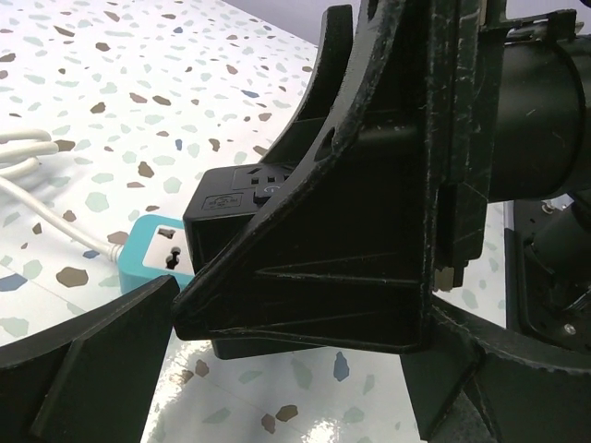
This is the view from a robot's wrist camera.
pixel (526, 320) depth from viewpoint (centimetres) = 30.1
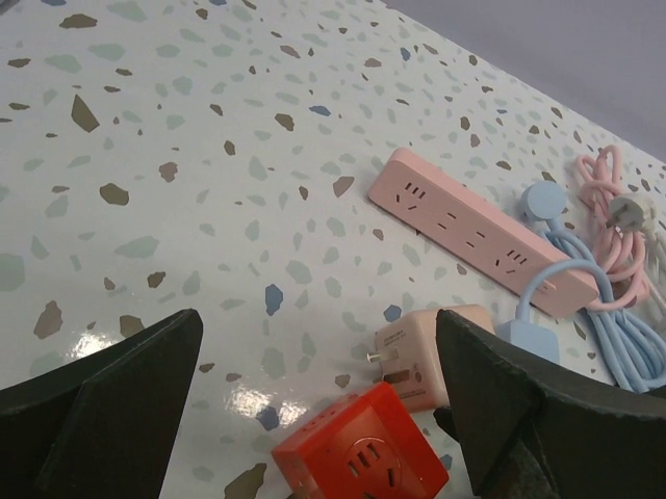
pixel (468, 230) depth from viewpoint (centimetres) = 31.8
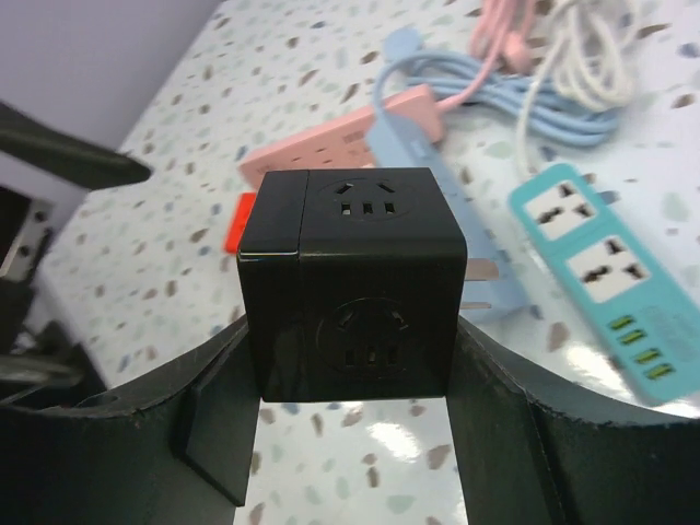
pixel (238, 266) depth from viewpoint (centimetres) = 10.6
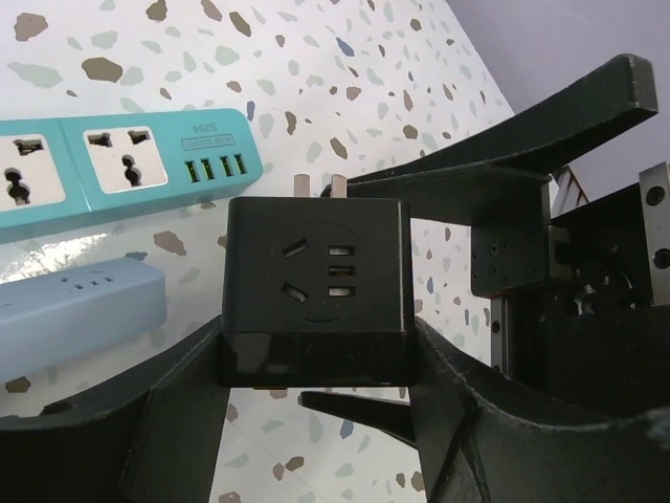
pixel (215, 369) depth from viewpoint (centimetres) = 11.9
